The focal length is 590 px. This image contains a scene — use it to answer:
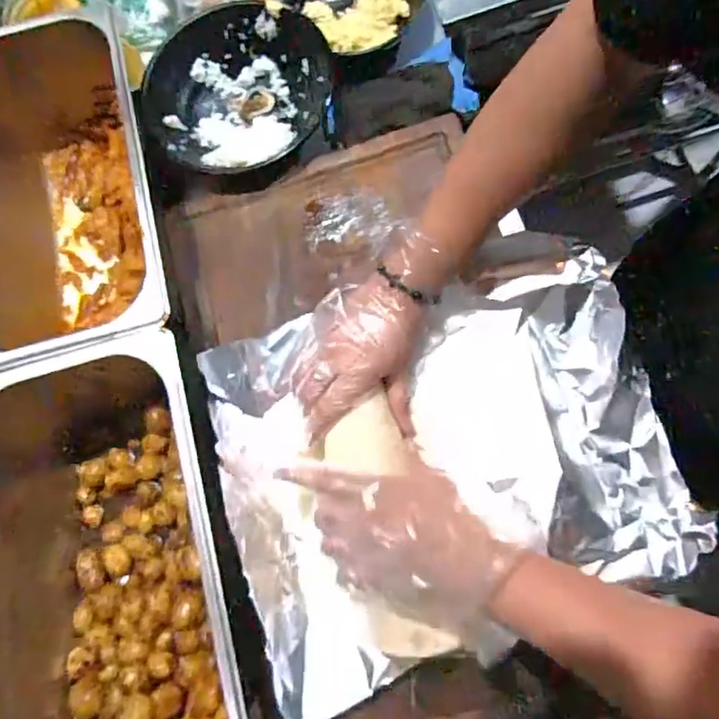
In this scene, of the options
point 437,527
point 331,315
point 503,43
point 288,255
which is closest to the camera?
point 437,527

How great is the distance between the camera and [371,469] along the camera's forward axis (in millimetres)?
510

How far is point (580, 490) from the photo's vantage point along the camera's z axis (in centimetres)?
47.0

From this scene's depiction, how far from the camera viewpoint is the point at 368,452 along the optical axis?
51.3 centimetres

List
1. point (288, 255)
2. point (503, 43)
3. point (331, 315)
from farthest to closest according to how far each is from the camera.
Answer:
point (503, 43)
point (288, 255)
point (331, 315)

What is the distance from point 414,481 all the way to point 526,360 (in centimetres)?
15.5

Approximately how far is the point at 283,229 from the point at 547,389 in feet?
0.92

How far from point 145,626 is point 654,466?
42.9 cm

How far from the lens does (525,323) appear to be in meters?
0.50

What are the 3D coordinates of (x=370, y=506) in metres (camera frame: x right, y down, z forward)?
(0.008, 0.101, 0.425)

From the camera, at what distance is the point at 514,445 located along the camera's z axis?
49.2cm

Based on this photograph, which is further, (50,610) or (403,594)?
(50,610)

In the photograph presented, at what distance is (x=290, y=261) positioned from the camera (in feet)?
1.80

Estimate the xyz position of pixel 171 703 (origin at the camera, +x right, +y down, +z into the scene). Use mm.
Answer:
(-147, 266, 487)

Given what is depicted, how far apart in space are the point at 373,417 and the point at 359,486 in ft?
0.28

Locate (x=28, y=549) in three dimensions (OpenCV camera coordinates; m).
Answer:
(-0.275, 0.156, 0.505)

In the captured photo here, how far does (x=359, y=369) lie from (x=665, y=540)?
26.1 cm

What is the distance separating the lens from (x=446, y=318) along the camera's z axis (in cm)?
51.4

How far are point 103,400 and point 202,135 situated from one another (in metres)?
0.29

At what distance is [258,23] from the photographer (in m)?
0.59

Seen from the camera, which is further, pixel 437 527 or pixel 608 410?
pixel 608 410

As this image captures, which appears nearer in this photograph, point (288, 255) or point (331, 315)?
point (331, 315)

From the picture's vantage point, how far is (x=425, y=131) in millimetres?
553
